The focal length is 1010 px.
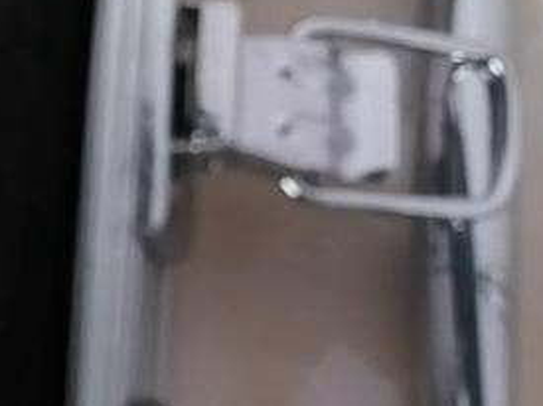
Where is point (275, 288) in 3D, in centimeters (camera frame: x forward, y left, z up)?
(11.9, 0.0, -1.0)

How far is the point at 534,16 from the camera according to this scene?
0.410 ft

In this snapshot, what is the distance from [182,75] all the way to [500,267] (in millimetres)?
42

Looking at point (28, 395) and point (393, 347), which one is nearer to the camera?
point (28, 395)

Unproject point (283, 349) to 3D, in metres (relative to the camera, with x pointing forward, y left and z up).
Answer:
(0.118, -0.001, -0.017)

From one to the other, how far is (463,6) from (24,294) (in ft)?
0.202

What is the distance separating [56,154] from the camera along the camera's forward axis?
0.093 metres

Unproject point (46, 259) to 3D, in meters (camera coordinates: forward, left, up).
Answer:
(0.090, 0.020, -0.005)

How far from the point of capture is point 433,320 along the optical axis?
11.1 centimetres

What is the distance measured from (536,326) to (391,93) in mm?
34

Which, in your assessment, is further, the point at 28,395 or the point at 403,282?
the point at 403,282

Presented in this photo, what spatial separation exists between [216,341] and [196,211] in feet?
0.052

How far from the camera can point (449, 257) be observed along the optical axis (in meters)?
0.110

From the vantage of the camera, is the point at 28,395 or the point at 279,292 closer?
the point at 28,395

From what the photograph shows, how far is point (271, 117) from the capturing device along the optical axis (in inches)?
3.90

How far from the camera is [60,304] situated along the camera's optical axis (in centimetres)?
9.0

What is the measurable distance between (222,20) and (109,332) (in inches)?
1.26

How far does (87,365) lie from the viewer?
8.5cm

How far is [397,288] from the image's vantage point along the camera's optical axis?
11.9 cm

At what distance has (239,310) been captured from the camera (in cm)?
11.9

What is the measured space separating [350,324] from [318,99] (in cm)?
3.0
